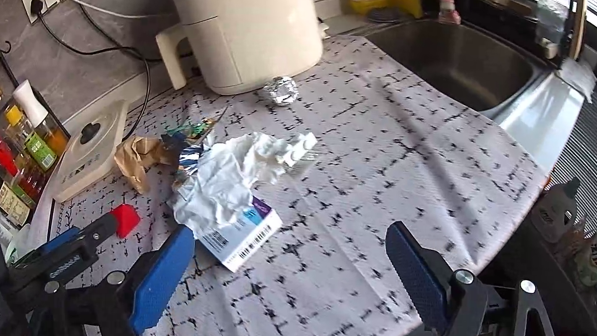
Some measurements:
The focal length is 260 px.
Q1. Can you tell me if the foil ball is right or left of the steel sink at 456,66 in this shot?
A1. left

Q2. With respect to the crumpled white tissue at 243,170, what is the relative position of the foil ball at 281,88 along the camera's left/right, up/down and forward/back axes? Report lengths in mm.
A2. 39 mm right, 103 mm up, 65 mm forward

Q3. When the small white-and-purple box at 246,234 is moved over to the steel sink at 456,66, does it end up farther from the camera or closer to it?
A3. farther

